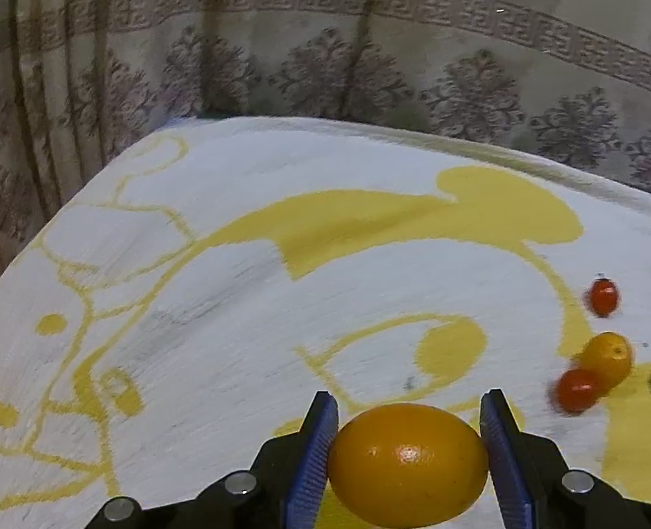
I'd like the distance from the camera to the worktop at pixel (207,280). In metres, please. ~0.276 metres
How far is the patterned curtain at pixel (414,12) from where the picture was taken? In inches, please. ~16.4 inches
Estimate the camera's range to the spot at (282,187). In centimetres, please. ~36.3 centimetres
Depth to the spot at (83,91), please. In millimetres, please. ~458 millimetres
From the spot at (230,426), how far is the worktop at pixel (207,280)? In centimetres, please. ~10.6 centimetres
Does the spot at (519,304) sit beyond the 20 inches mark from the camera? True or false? False
